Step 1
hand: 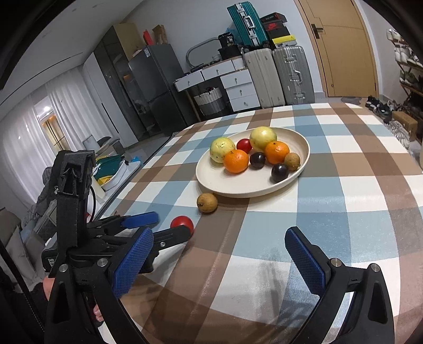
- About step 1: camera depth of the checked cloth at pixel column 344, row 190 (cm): 17
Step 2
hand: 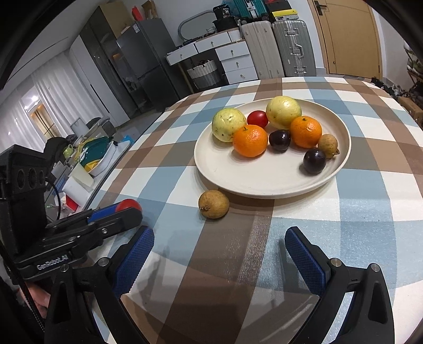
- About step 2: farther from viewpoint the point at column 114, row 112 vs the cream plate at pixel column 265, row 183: point at column 114, row 112
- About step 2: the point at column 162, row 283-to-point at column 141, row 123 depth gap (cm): 215
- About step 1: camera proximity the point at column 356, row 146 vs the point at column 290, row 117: point at column 356, row 146
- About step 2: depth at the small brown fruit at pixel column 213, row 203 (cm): 15
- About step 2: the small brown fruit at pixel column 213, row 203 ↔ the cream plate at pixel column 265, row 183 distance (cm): 6
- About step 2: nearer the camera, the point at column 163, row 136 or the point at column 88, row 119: point at column 163, row 136
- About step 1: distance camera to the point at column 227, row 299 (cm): 13
